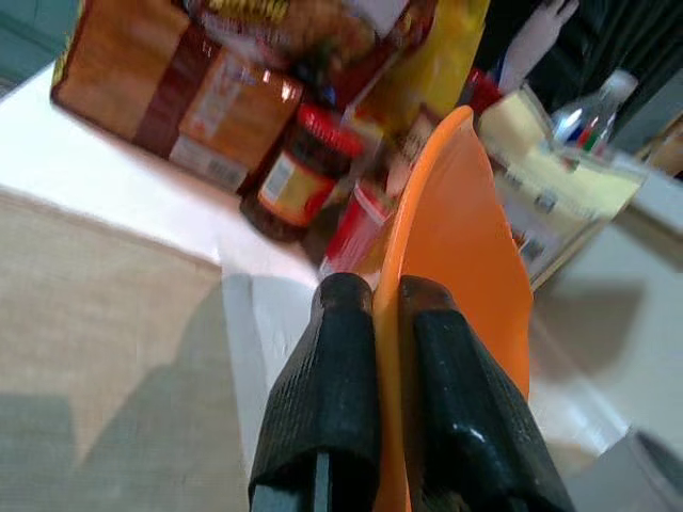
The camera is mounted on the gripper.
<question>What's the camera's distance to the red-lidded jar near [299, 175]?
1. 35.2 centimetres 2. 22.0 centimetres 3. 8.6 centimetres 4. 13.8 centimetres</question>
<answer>1.</answer>
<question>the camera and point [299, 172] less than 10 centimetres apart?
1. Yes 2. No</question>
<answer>2.</answer>
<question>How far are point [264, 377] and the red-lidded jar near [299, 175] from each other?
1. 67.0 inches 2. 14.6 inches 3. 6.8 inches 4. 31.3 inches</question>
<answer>3.</answer>
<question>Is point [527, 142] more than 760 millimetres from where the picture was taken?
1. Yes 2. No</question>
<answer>2.</answer>
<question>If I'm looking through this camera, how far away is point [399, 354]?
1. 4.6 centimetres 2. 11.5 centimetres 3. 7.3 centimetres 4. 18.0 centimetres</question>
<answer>3.</answer>
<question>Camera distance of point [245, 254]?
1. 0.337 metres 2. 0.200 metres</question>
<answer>1.</answer>
